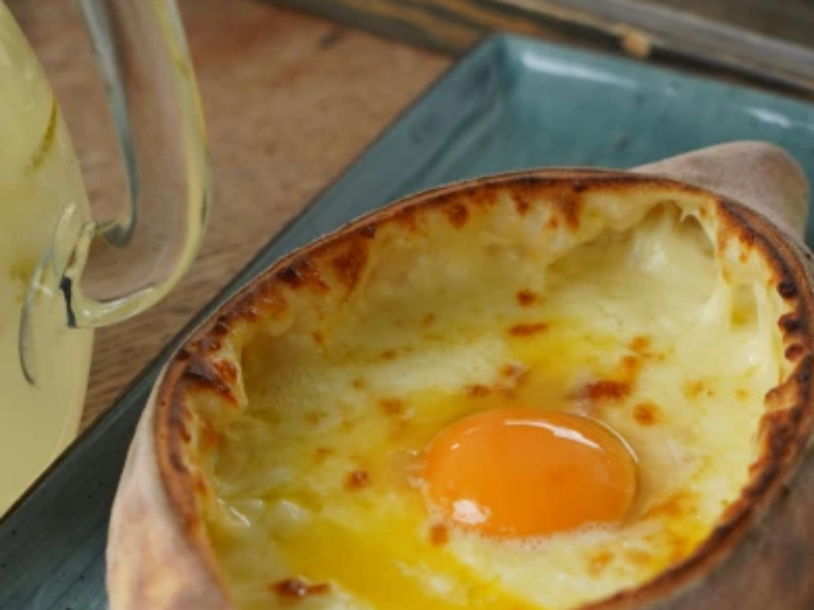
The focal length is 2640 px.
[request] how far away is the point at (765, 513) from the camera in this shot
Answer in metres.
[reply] about 0.499 m
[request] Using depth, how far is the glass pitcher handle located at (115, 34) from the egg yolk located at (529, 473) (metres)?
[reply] about 0.120 m
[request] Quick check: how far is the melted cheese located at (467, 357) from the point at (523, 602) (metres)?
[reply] about 0.077 m
